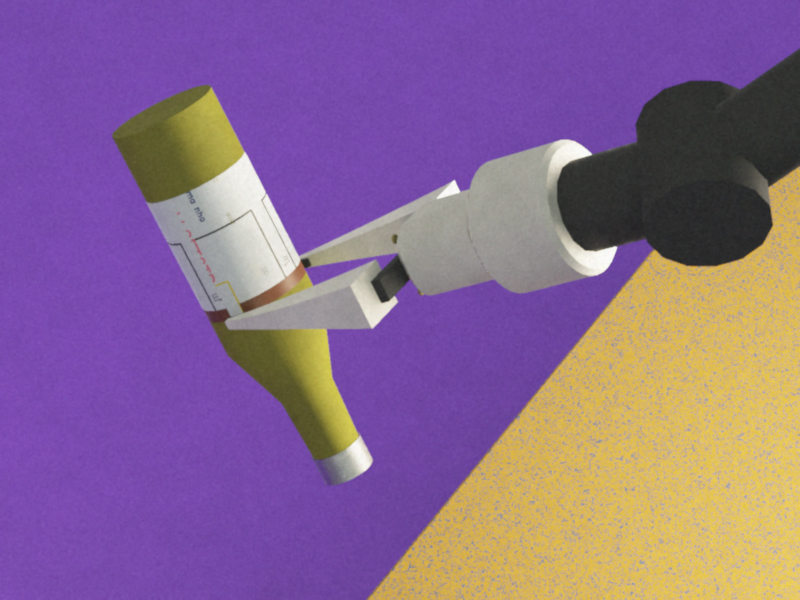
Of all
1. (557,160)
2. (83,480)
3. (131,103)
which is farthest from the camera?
(131,103)

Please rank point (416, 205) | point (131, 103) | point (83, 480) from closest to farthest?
point (416, 205) → point (83, 480) → point (131, 103)

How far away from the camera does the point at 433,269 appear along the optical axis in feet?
4.218

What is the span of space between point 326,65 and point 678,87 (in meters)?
1.724

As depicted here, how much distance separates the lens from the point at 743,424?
1.787 metres

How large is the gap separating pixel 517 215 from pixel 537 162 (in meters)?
0.028

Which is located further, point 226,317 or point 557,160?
point 226,317

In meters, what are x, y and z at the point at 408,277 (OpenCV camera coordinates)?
(0.004, -0.012, 1.301)

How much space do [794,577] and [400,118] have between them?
1.253 meters

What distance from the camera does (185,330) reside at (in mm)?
2650

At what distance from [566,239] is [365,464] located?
23.1 centimetres

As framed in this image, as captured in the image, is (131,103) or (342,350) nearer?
(342,350)

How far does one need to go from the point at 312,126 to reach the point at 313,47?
0.130 metres

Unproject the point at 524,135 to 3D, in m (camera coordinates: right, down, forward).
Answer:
(0.141, -0.187, 2.844)

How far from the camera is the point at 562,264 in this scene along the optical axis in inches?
48.85

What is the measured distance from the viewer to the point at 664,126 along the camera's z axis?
1.204 metres

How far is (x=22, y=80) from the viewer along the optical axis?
9.499ft

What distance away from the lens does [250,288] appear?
1352mm

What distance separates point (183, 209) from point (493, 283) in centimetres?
137.5

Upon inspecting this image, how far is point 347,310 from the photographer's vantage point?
1281 mm

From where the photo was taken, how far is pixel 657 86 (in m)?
2.898

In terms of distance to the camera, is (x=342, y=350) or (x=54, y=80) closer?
(x=342, y=350)

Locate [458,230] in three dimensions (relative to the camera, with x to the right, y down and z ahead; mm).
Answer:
(30, -35, 1269)
